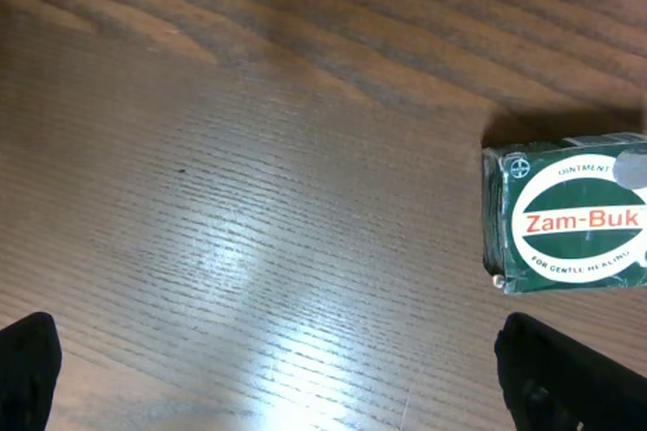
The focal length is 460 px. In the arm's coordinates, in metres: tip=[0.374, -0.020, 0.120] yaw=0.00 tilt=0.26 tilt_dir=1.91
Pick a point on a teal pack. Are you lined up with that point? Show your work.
Teal pack: at (570, 188)
Spot straight below the gripper: (295, 195)
Error right in the picture ≈ 0.113 m
Error up in the picture ≈ 0.012 m
Picture right, in the arm's axes = (cos(yaw), sin(yaw)) = (cos(0.00), sin(0.00)) = (1.000, 0.000)
Picture up, in the arm's axes = (-sin(yaw), cos(yaw)) = (0.000, 1.000)
Move = error right × picture right + error up × picture up = 0.113 × (1.000, 0.000) + 0.012 × (0.000, 1.000) = (0.113, 0.012) m
Target = tip + move = (0.374, -0.020) + (0.113, 0.012) = (0.487, -0.008) m
Distance to move = √(0.113² + 0.012²) = 0.114 m
Lined up (within 0.02 m)? 0.114 ≥ 0.02, so no
